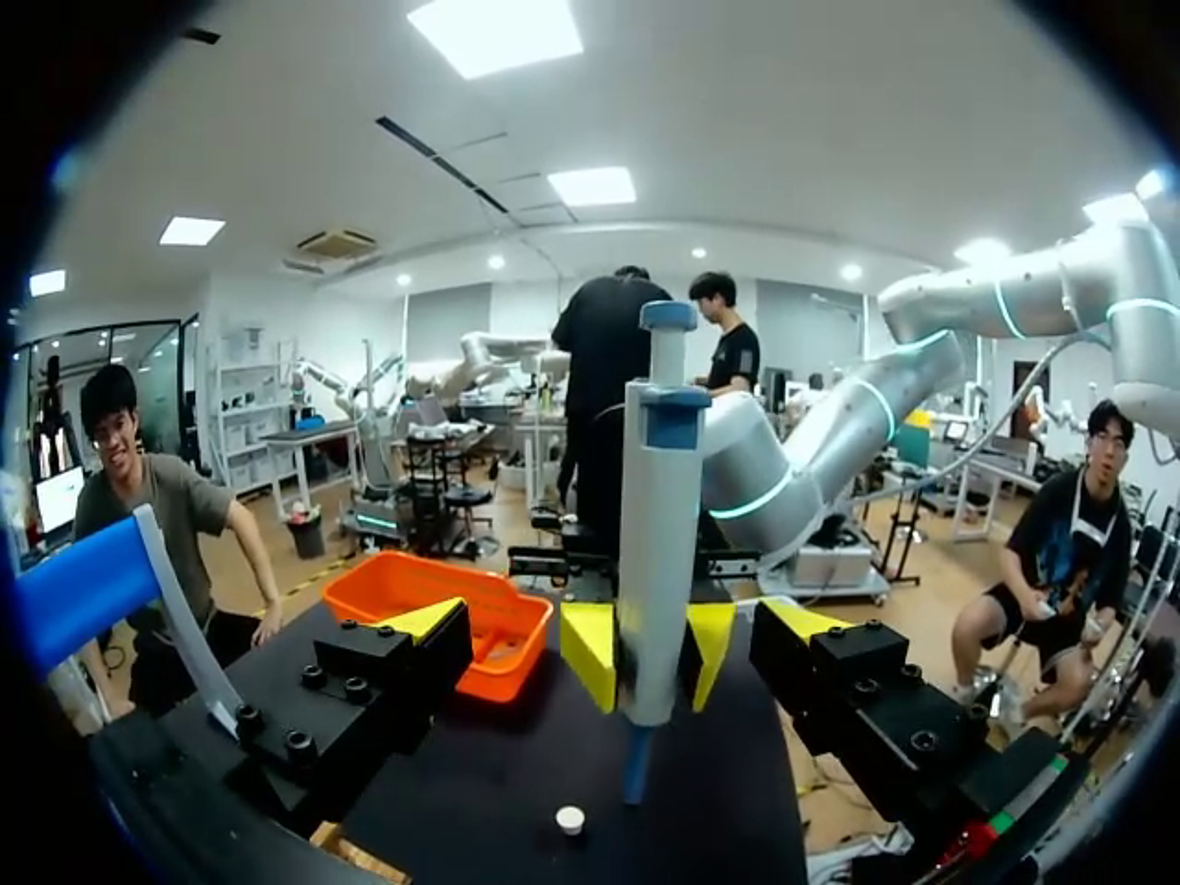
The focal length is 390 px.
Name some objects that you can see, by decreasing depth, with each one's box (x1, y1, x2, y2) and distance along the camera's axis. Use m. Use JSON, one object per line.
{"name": "computer monitor", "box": [417, 395, 446, 426], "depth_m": 2.338}
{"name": "black office chair", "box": [442, 485, 500, 560], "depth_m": 2.277}
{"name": "black trash can", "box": [286, 514, 326, 560], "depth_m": 1.957}
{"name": "orange plastic bin", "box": [324, 551, 553, 702], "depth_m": 0.488}

